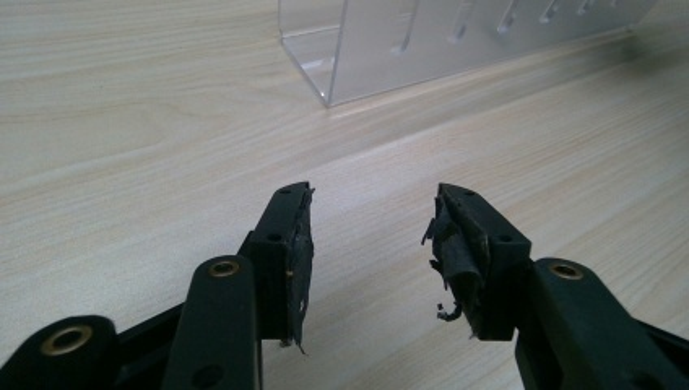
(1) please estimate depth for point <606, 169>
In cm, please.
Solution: Somewhere near 20.5 centimeters.
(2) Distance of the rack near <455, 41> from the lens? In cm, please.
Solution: Roughly 19.9 centimeters from the viewpoint.
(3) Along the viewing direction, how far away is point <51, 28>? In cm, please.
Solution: Approximately 19.5 centimeters.
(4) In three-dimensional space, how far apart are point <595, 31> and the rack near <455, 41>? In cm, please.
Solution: It's about 16.8 centimeters.
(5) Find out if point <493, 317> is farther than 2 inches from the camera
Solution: Yes.
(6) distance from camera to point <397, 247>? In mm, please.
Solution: Its depth is about 155 millimeters.
